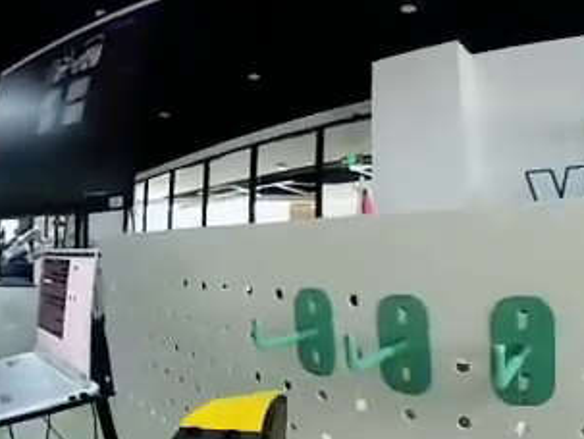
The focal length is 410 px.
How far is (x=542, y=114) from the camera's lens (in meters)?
2.220

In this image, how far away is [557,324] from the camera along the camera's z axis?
120 mm

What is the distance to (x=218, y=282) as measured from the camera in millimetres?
262

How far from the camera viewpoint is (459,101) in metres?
2.476

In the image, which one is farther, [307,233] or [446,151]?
[446,151]

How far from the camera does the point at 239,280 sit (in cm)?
24.6

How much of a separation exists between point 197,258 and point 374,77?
301.4 cm

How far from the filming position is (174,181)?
19.848 feet

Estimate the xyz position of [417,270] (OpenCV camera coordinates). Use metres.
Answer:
(0.051, 0.021, 0.162)

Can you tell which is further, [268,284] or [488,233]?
[268,284]

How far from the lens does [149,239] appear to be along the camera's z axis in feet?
1.131

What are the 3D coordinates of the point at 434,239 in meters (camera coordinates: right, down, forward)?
(0.057, 0.008, 0.157)

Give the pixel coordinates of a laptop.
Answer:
(45, 353)

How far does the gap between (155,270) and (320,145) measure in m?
3.926

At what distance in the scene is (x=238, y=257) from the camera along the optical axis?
248 mm

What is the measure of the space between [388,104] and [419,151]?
468mm

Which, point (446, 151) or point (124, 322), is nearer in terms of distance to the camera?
point (124, 322)

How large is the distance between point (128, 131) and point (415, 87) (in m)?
2.549
